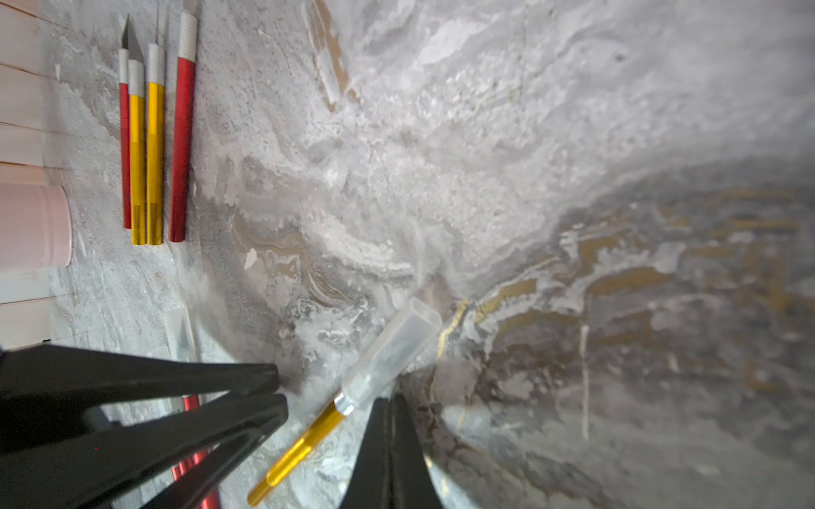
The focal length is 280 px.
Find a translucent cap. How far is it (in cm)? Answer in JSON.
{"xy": [414, 327], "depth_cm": 9.1}
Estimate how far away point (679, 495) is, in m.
0.061
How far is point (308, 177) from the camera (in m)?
0.115
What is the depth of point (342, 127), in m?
0.104
